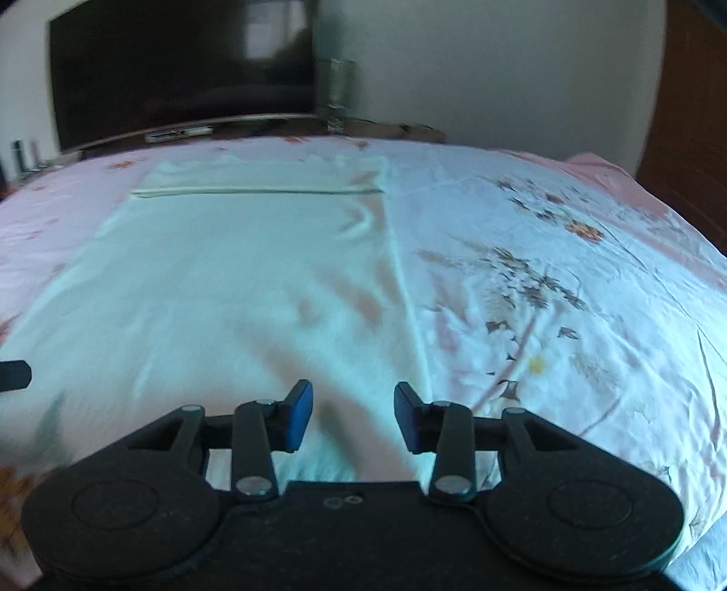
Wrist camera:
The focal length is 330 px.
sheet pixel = (546, 295)
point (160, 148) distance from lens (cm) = 65.9
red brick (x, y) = Not in frame.
